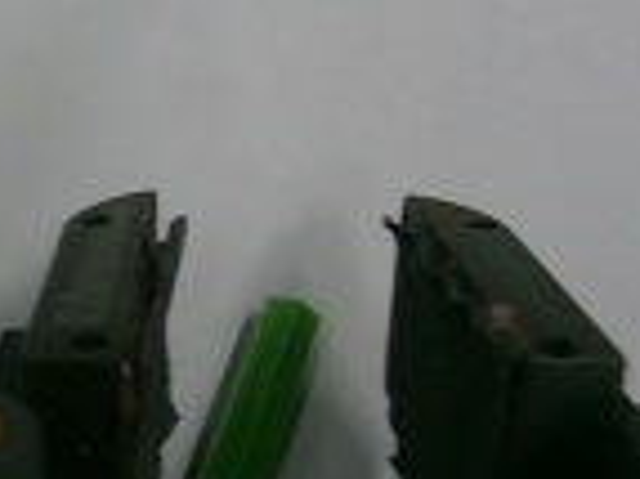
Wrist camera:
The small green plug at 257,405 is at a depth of 4 inches.
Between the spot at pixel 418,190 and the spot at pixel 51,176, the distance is 2 inches.
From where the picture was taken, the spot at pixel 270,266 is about 5 inches away.
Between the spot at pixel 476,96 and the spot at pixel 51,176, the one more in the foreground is the spot at pixel 51,176.
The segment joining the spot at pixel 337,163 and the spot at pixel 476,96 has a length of 1 inch.
